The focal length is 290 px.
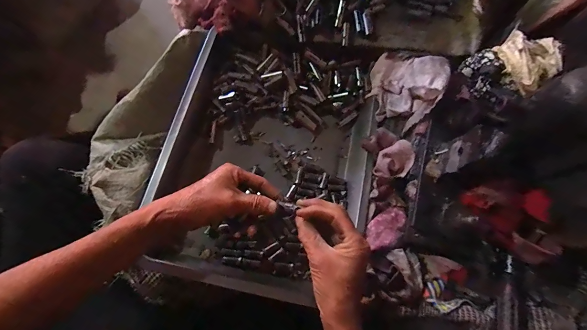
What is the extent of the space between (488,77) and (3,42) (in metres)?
1.27

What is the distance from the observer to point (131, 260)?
320 mm

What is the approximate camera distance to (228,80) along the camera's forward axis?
451 millimetres

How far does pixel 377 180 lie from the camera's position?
1.326 feet

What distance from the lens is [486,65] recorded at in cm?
31.8

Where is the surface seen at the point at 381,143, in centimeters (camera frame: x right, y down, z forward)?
(12.1, -3.0, 40.3)

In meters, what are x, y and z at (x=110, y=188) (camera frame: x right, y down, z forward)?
(-0.248, 0.032, 0.394)

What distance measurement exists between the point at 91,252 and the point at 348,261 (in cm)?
24.7

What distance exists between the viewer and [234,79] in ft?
1.49

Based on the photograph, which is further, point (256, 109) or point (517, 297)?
point (256, 109)

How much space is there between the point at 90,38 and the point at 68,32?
0.07 m

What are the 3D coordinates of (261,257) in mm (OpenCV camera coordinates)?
(-43, 124, 389)

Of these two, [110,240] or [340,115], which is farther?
[340,115]

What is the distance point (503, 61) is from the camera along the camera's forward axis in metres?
0.31

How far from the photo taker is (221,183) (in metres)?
0.32

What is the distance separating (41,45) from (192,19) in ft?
2.88

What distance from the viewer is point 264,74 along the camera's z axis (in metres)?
0.46

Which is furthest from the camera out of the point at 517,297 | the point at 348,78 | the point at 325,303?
the point at 348,78

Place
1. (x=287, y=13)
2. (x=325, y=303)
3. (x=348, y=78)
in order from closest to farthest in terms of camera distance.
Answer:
(x=325, y=303) < (x=287, y=13) < (x=348, y=78)

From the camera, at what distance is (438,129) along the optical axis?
40.3 centimetres

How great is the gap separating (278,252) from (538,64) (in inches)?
14.20

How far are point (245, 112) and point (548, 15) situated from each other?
0.39 meters

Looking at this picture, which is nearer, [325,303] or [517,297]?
[325,303]
